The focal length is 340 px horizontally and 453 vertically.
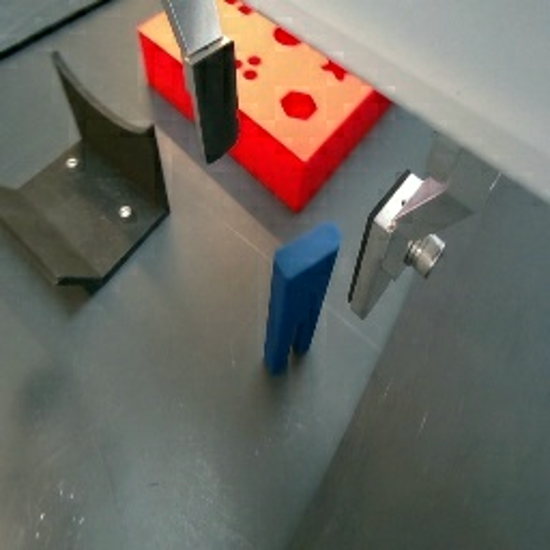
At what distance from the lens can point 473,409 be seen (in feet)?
0.606

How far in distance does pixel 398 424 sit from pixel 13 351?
0.276 meters

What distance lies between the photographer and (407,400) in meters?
0.216

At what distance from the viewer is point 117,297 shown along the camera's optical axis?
274mm

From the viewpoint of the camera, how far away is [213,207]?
0.322m

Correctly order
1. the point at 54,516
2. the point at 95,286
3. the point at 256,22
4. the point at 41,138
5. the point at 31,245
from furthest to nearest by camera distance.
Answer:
the point at 256,22
the point at 41,138
the point at 95,286
the point at 31,245
the point at 54,516

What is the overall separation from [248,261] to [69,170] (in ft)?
0.614

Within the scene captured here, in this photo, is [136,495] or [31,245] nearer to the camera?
[136,495]

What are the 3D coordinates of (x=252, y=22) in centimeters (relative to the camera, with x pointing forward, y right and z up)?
(37.8, -1.8, 21.5)

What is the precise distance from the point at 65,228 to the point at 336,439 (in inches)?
10.24

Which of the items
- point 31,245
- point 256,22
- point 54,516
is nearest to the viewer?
point 54,516

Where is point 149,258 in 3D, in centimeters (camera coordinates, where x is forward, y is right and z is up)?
(29.2, -10.4, 1.1)

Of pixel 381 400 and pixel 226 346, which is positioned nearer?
pixel 381 400

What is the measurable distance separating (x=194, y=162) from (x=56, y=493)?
242 millimetres

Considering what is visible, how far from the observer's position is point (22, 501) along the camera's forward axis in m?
0.208

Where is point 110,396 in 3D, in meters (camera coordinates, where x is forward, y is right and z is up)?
(0.240, -0.114, -0.066)

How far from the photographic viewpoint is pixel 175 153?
1.150ft

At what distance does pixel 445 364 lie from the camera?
215 mm

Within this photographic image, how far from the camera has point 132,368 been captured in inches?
9.82

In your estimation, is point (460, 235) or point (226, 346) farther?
point (460, 235)

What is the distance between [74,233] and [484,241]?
34.3 centimetres

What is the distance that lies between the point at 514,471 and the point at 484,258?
0.137m

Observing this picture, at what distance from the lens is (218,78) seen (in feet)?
0.457
